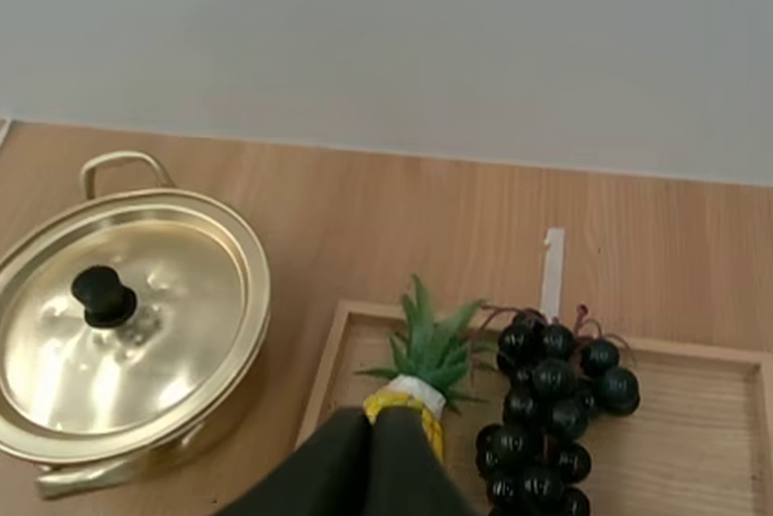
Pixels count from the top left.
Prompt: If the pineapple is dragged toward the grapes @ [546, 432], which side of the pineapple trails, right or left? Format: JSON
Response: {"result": "left"}

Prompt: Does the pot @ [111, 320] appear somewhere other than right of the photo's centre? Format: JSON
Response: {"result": "yes"}

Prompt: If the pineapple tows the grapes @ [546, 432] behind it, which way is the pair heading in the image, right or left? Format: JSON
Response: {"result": "left"}

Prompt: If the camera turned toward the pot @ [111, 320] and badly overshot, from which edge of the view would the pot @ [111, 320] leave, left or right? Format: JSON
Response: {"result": "right"}

